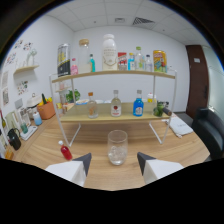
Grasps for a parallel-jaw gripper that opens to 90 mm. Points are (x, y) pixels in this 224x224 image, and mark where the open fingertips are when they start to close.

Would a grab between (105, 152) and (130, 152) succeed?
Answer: No

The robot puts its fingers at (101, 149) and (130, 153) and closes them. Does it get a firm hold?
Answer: No

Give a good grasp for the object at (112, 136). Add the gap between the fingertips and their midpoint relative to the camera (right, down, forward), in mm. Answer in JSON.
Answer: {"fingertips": [[105, 142], [130, 142]], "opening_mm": 83, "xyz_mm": [19, 100, 276]}

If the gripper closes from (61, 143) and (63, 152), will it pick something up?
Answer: Yes

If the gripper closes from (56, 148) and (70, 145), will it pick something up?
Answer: Yes

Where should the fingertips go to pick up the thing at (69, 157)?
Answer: [[56, 148], [69, 146]]

